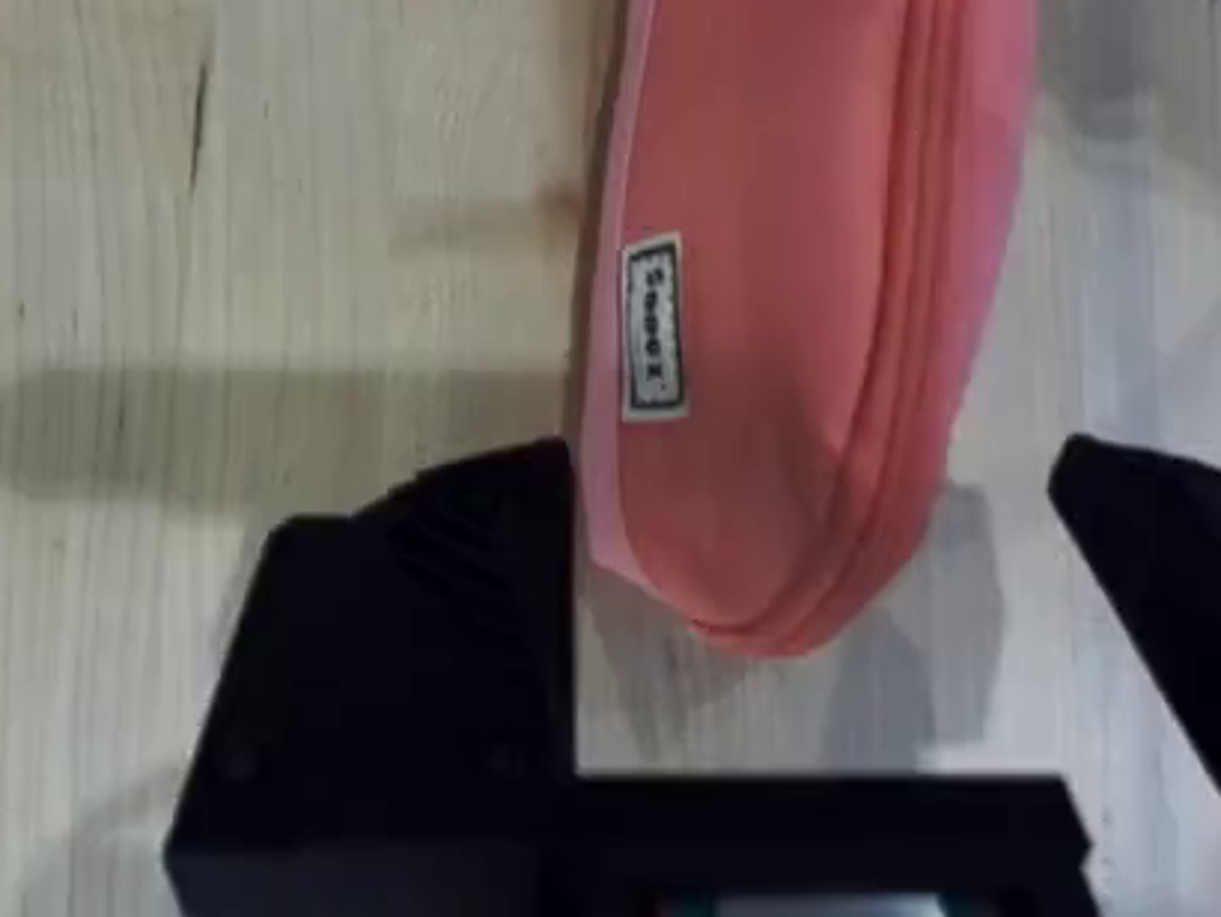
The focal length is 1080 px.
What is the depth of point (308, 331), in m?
0.25
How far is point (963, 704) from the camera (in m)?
0.27
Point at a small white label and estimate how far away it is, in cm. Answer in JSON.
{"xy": [650, 326], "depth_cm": 22.3}
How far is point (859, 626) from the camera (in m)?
0.27
